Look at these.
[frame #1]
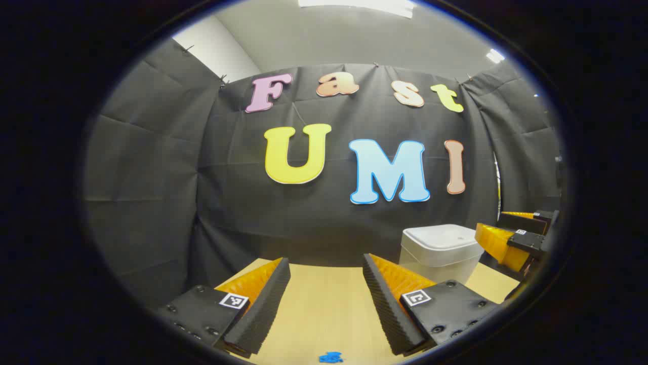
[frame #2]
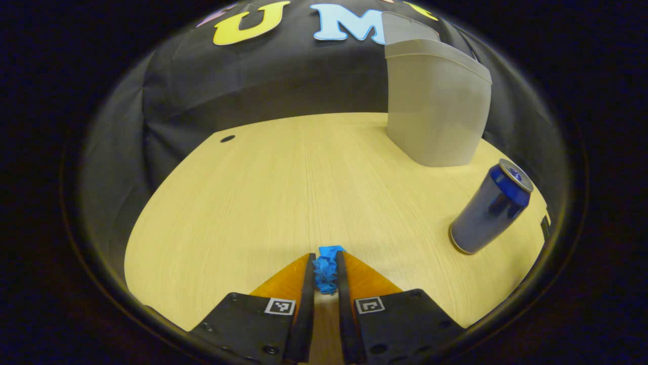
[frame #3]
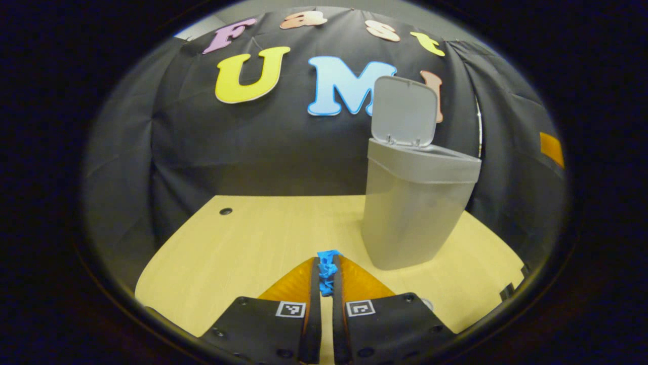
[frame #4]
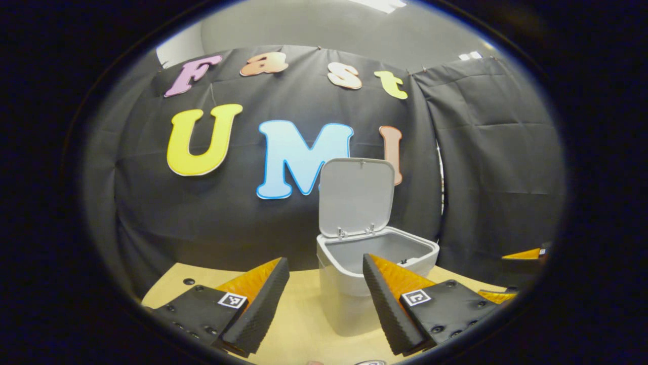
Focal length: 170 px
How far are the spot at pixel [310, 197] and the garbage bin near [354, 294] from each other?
Approx. 48.5 centimetres
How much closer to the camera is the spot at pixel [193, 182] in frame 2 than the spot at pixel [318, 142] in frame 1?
49.6 centimetres
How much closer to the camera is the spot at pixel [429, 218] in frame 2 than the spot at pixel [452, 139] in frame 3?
49.4 centimetres
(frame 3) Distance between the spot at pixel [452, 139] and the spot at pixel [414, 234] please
Approx. 82.9 centimetres
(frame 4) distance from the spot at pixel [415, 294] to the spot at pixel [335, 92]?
Approx. 89.3 centimetres
